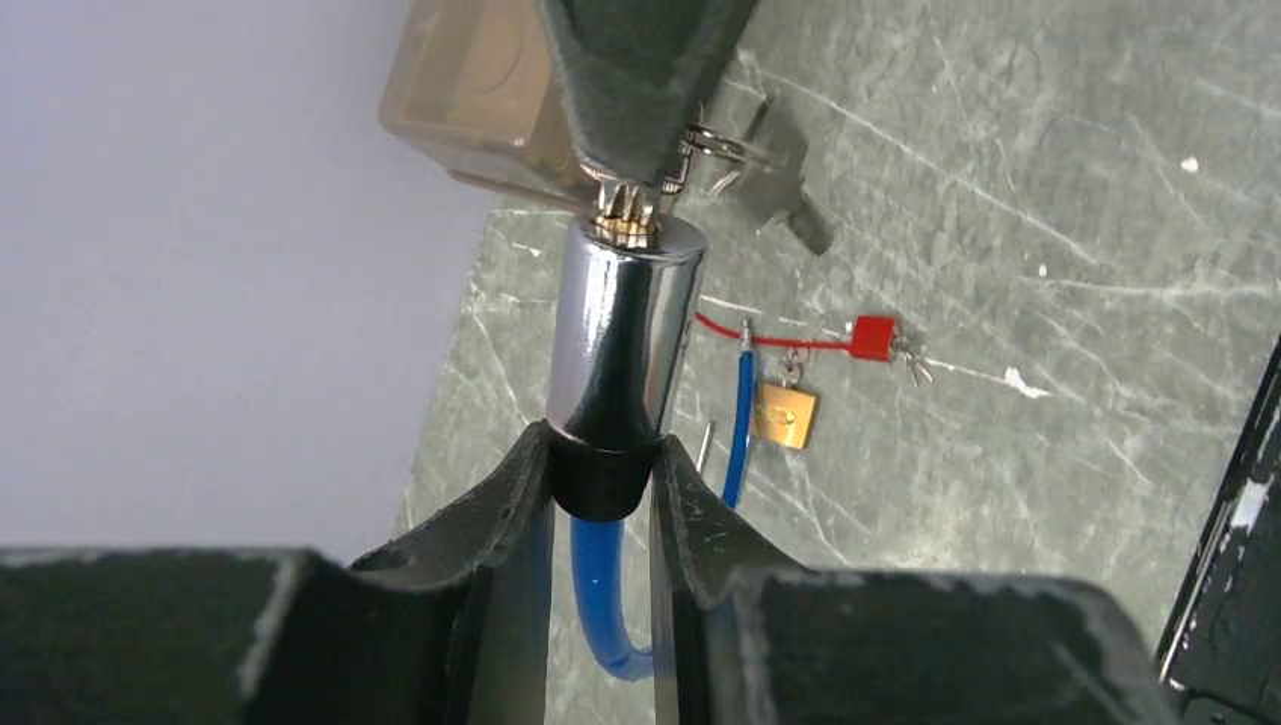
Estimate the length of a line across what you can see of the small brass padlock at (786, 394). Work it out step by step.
Physical span ≈ 7.9 cm
Opposite edges: (776, 441), (797, 351)
Span in the image = √((797 − 776)² + (441 − 351)²) = 92 px
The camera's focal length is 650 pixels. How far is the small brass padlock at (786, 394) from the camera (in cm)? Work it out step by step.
Distance = focal length × physical span / span in the image = 650 × 7.9 / 92 = 55.8 cm
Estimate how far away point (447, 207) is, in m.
0.731
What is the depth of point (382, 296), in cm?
70.0
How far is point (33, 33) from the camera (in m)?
0.431
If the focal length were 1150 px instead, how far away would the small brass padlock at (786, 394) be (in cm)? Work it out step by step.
Distance = focal length × physical span / span in the image = 1150 × 7.9 / 92 = 98.8 cm
